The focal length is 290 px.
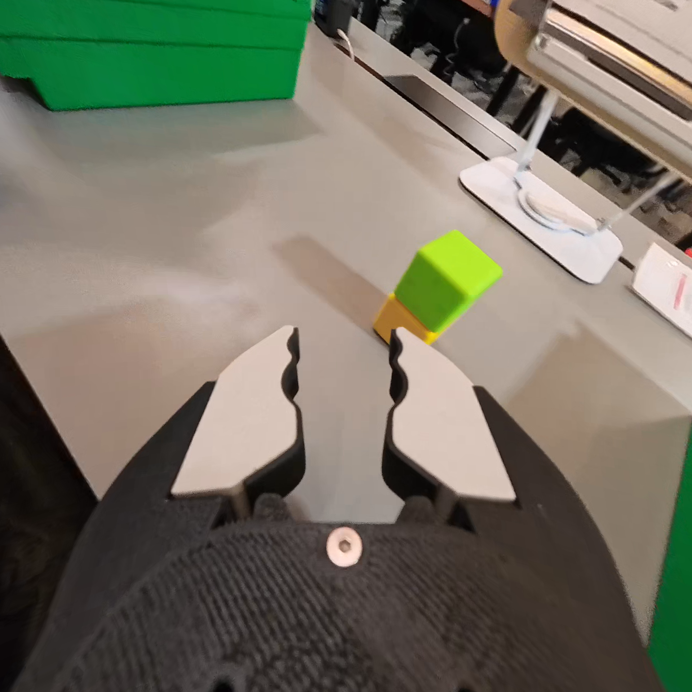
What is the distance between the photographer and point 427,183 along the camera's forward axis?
0.373m

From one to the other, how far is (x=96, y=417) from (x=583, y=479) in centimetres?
32.3

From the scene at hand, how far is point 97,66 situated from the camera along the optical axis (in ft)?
0.834

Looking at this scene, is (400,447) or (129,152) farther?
(129,152)

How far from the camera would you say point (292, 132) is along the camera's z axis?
1.143ft

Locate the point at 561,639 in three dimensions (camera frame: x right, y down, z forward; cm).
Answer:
(3.1, 4.2, 4.1)

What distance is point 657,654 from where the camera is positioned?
0.164m

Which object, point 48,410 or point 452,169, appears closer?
point 48,410

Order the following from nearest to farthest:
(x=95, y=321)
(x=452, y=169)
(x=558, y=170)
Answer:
(x=95, y=321), (x=452, y=169), (x=558, y=170)

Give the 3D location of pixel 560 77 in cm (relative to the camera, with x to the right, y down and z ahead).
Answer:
(20.3, -25.4, 27.5)

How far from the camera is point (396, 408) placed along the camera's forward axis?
8.5 cm

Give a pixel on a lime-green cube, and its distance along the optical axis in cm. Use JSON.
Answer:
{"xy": [446, 280], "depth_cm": 16.3}

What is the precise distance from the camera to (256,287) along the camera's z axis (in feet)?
0.740

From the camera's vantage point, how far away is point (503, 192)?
408 mm

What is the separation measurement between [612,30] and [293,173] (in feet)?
0.982

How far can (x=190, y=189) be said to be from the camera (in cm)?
25.9

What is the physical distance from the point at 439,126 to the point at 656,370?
1.487ft

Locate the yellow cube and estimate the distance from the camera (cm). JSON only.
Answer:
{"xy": [397, 318], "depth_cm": 20.4}

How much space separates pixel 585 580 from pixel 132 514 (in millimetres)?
85
